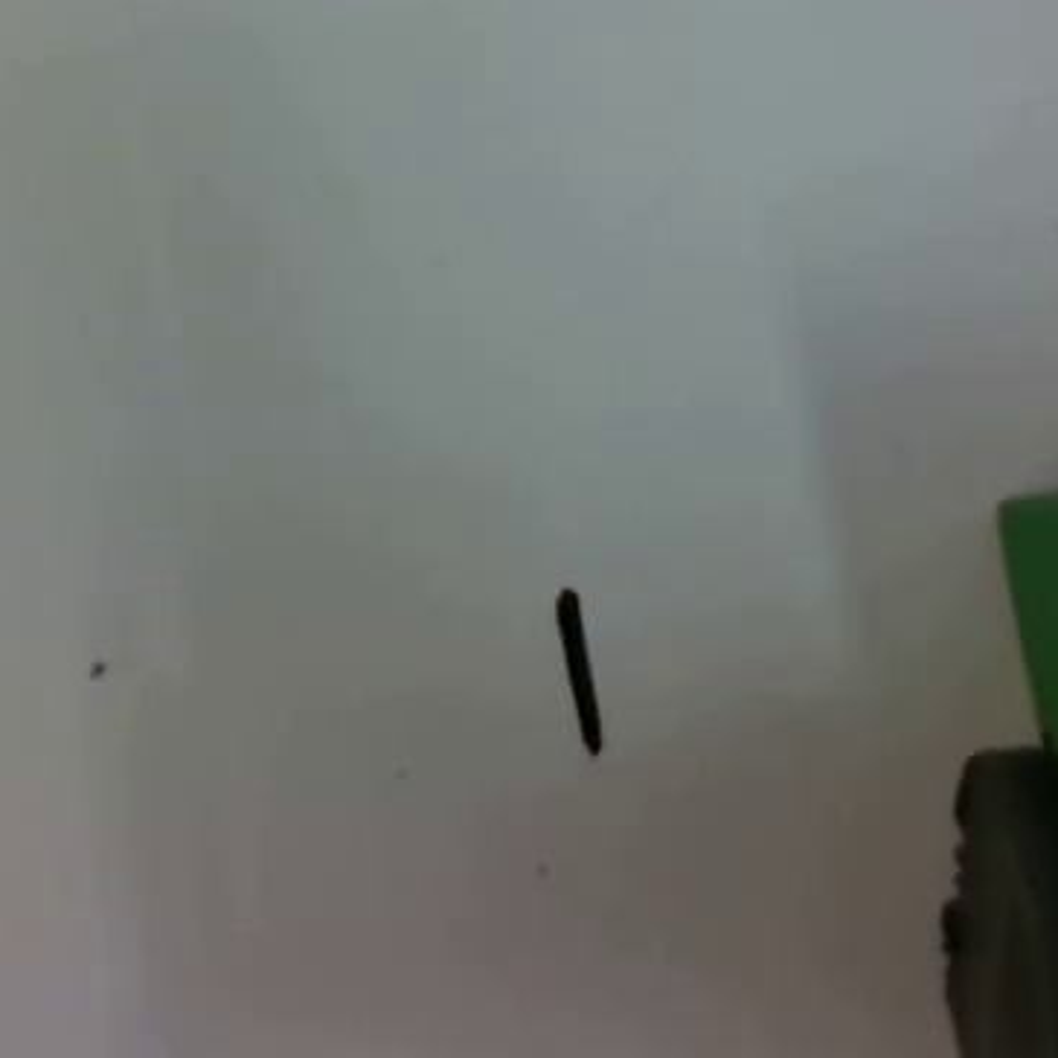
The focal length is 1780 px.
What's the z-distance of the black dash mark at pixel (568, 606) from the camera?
About 139 mm

